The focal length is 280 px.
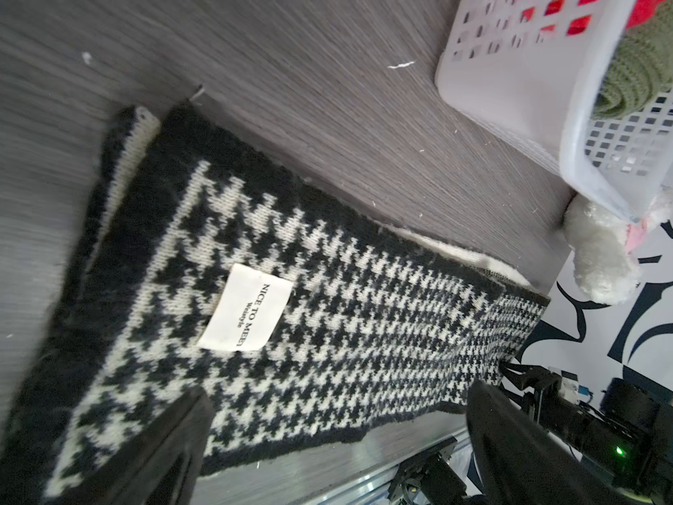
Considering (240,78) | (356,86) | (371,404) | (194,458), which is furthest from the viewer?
(371,404)

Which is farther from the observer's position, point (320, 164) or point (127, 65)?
point (320, 164)

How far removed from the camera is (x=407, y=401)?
0.341m

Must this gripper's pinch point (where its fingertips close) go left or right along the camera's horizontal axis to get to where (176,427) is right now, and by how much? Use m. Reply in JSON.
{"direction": "left", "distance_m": 0.044}

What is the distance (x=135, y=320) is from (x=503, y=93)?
0.216 meters

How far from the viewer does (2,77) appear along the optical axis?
88 mm

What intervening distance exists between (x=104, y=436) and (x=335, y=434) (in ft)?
0.631

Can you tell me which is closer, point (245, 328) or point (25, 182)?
point (25, 182)

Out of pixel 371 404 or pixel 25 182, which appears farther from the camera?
pixel 371 404

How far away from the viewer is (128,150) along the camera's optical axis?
0.374ft

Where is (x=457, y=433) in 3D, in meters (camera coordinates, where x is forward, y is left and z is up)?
(0.599, -0.250, -0.351)

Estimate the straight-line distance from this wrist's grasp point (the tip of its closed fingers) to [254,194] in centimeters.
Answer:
9.8

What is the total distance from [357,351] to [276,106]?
0.191 meters

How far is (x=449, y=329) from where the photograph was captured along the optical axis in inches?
13.00

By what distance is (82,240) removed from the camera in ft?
0.381

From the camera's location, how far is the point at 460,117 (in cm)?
23.4

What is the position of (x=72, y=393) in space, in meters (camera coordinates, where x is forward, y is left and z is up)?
(0.131, 0.123, -0.061)

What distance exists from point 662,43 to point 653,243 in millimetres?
537

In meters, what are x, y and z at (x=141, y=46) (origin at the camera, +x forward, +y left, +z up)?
(0.105, 0.075, 0.074)

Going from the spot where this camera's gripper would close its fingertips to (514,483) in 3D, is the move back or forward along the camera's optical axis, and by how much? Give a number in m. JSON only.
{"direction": "back", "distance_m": 0.019}

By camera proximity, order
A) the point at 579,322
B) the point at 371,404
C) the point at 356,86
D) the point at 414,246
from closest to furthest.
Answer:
1. the point at 356,86
2. the point at 414,246
3. the point at 371,404
4. the point at 579,322

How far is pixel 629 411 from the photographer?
0.407 metres

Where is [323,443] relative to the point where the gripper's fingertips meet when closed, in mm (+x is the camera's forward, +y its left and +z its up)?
(177, 11, -122)

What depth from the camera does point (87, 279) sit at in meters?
0.119

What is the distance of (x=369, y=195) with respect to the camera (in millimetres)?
204

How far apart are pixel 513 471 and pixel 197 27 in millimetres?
177

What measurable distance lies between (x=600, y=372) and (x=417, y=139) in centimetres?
70.9
